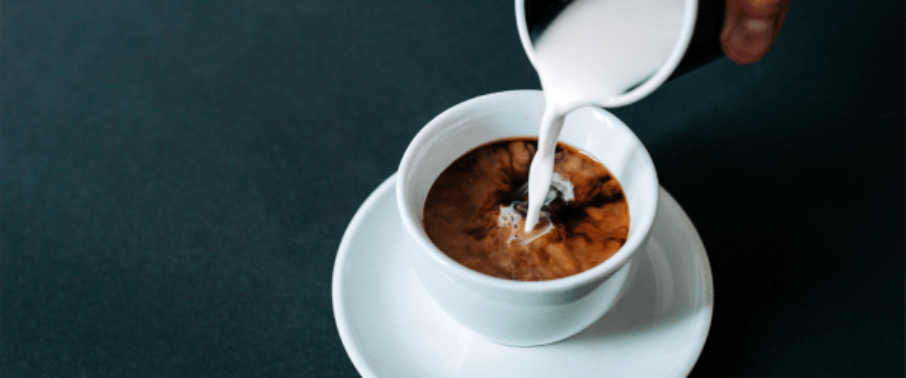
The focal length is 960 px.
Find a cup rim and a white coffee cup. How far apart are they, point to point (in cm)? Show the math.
Cup rim: pixel (511, 283), depth ≈ 32.4 cm
White coffee cup: pixel (524, 297), depth ≈ 32.8 cm
Gap across the image ≈ 0.7 cm
Depth gap = 32.8 − 32.4 = 0.4 cm
Total distance = √(gap across the image² + depth gap²) = √(0.7² + 0.4²) = 0.8 cm
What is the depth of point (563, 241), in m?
0.37
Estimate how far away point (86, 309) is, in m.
0.44
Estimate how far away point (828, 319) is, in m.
0.42
